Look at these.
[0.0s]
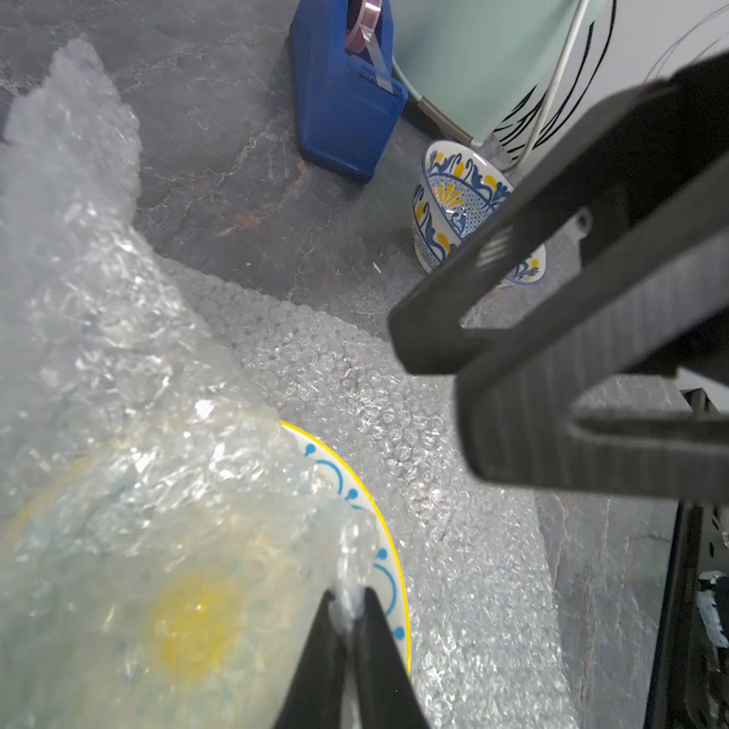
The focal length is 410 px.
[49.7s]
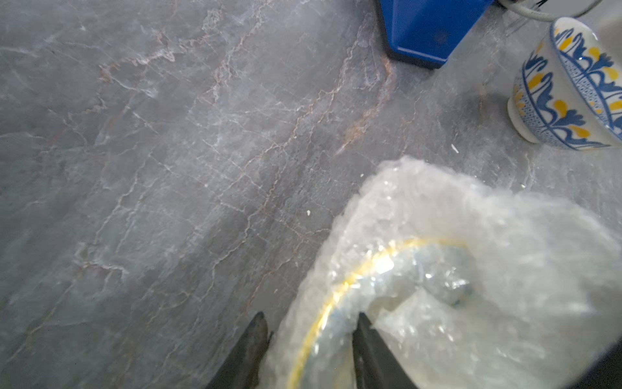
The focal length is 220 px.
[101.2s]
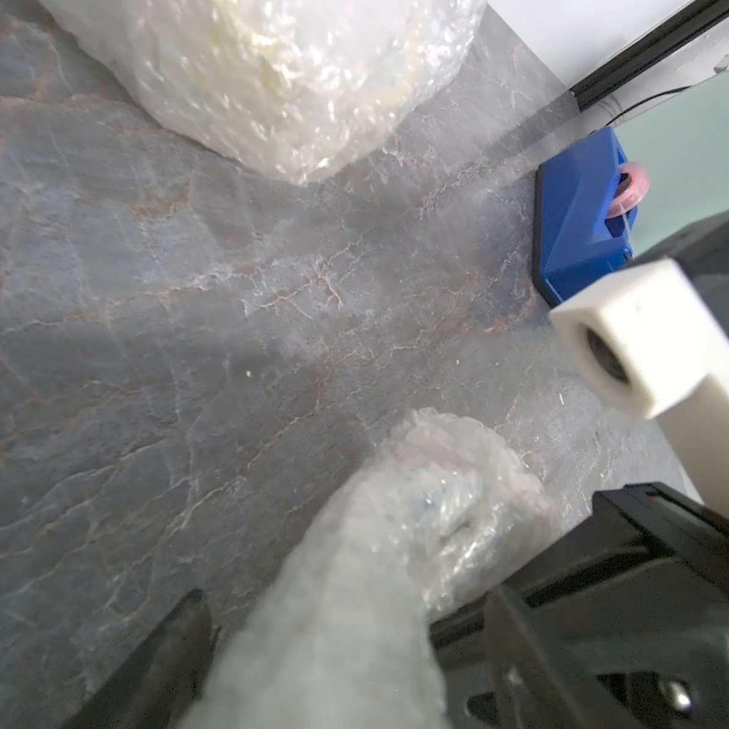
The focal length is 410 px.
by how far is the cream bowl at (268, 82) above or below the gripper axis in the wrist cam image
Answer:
Around 3.9 inches up, I think.
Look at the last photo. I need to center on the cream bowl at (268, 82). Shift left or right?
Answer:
The cream bowl at (268, 82)? left.
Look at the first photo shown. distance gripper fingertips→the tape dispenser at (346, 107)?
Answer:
Close to 10.6 inches.
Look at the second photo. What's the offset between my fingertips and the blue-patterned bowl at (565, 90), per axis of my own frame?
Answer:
Roughly 7.6 inches right, 3.2 inches up and 4.6 inches forward.
